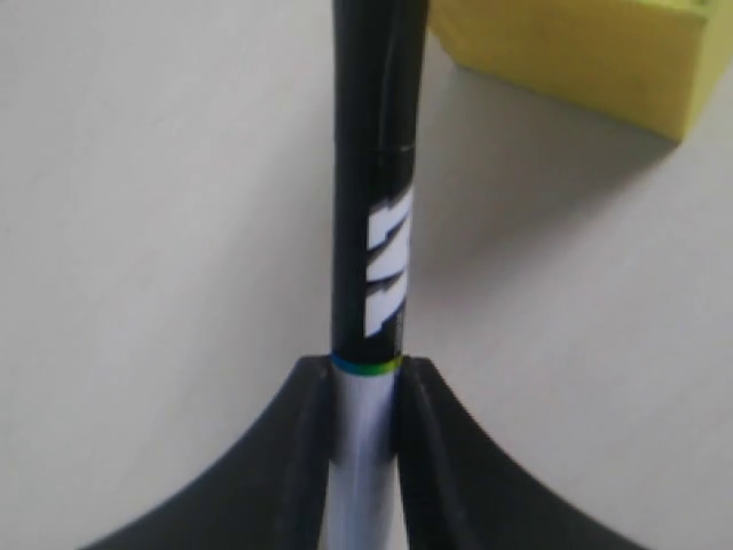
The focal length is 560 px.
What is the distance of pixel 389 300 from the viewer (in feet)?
0.32

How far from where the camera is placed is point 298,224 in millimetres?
168

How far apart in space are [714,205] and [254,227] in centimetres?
12.1

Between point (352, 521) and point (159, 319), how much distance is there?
0.10 m

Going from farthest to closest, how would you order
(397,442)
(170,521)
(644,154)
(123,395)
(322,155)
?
(123,395) → (322,155) → (644,154) → (397,442) → (170,521)

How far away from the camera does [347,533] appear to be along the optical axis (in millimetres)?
117

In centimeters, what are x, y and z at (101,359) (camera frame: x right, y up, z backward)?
(-9.1, -3.8, -19.6)

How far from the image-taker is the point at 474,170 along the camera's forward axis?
0.15 m

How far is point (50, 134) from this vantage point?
22.3cm

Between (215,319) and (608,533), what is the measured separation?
5.35 inches

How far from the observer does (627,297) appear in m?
0.13

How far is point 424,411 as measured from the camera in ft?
0.30

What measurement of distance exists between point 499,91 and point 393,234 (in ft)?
0.24

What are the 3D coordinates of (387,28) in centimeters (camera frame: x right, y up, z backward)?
(0.3, 3.0, -7.8)

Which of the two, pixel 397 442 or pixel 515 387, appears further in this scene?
pixel 515 387

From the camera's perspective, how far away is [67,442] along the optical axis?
0.20 meters

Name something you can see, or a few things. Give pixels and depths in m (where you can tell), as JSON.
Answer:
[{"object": "marker", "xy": [378, 229], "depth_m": 0.091}, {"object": "cube", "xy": [584, 47]}]

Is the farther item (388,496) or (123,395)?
(123,395)
